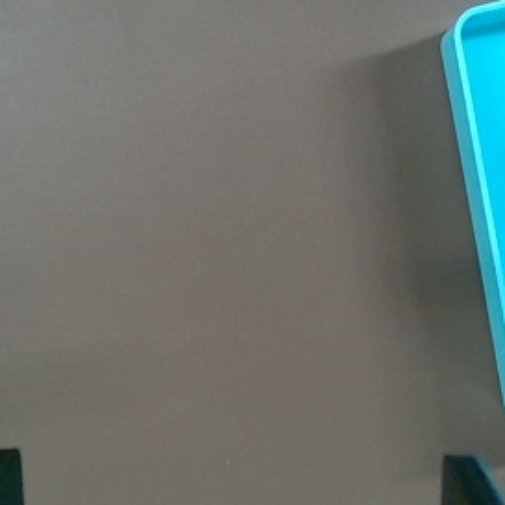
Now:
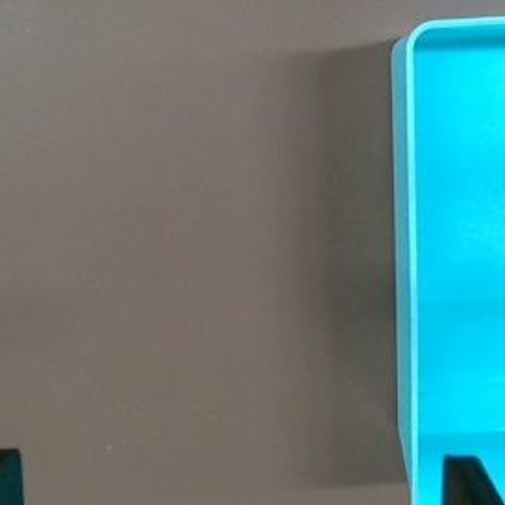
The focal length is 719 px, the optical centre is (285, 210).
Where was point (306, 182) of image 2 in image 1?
[378, 182]
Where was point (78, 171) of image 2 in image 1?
[164, 204]
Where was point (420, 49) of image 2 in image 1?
[468, 36]
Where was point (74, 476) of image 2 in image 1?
[200, 495]
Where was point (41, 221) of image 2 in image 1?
[137, 256]
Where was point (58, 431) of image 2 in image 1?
[179, 454]
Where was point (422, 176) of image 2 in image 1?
[490, 159]
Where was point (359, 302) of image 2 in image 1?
[448, 290]
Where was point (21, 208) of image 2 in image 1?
[117, 247]
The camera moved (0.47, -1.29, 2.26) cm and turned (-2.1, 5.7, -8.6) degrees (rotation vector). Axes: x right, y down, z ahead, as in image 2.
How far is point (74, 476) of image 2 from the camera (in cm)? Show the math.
In image 1: (200, 495)
Lens distortion: small
Corrected for the turn = (200, 495) rotated by (2.1, -5.7, 8.6) degrees = (88, 449)
Disparity in y = 449 − 476 = -27 px
Pixels from centre = 449 − 210 = 239 px
Depth = (focal length × move down − pixels from centre × move ahead) / disparity = (719 × (-1.29) − 239 × 2.26) / (-27) = (-927.51 − 540.14) / (-27) = -1467.65 / (-27) = 54.4 cm
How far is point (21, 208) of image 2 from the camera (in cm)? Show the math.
In image 1: (117, 247)
Lens distortion: small
Corrected for the turn = (117, 247) rotated by (2.1, -5.7, 8.6) degrees = (38, 190)
Disparity in y = 190 − 208 = -18 px
Pixels from centre = 190 − 210 = -20 px
Depth = (focal length × move down − pixels from centre × move ahead) / disparity = (719 × (-1.29) − (-20) × 2.26) / (-18) = (-927.51 − (-45.2)) / (-18) = -882.31 / (-18) = 49.0 cm
